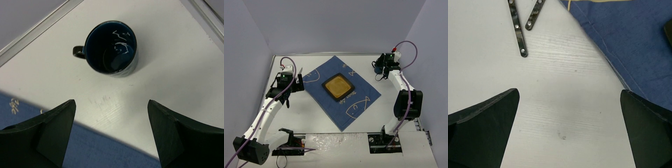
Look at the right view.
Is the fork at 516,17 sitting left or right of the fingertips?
left

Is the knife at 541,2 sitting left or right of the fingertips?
left

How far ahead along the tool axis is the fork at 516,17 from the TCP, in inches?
7.7 inches

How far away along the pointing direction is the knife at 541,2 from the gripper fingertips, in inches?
8.7 inches

